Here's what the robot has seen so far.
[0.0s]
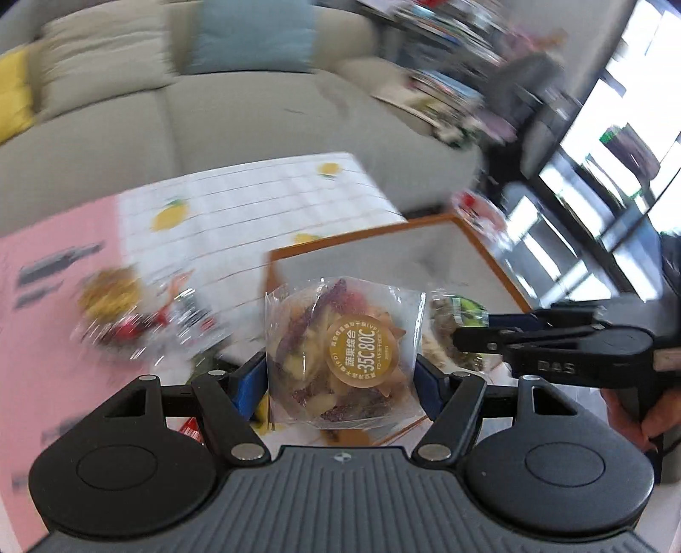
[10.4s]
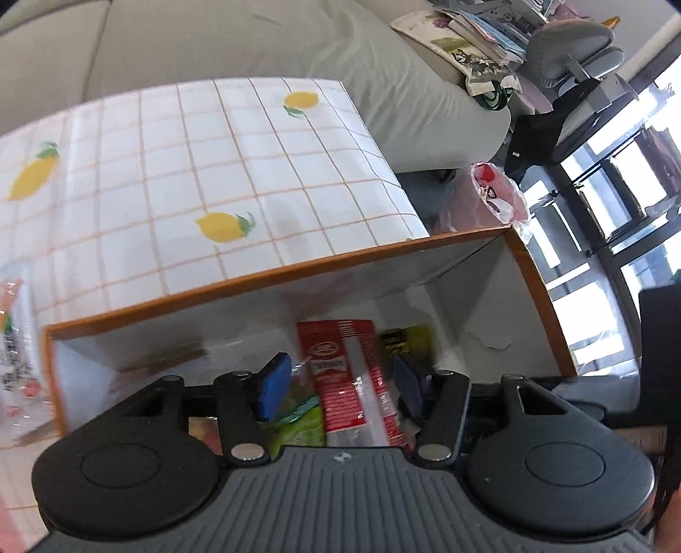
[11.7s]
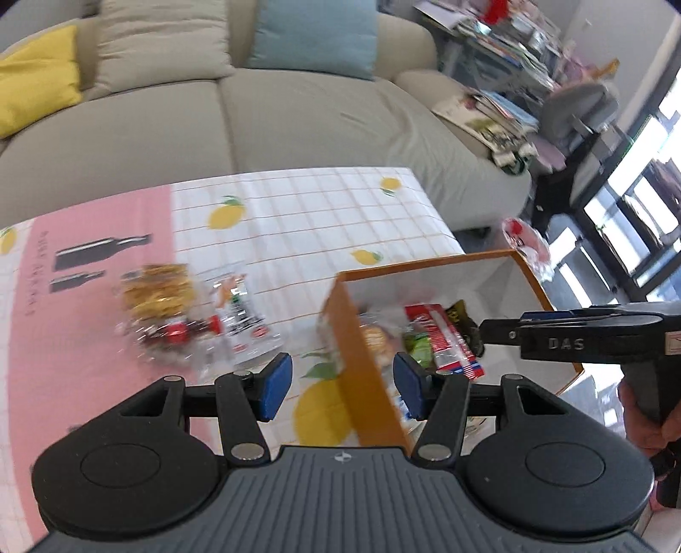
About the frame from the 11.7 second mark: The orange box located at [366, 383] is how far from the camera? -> 287 millimetres
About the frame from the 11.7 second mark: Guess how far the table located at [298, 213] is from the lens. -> 507 millimetres
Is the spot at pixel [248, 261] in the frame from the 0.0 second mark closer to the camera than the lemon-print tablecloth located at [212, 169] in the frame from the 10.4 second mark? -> no
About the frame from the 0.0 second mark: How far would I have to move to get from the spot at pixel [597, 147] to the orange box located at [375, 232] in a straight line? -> 2074 millimetres
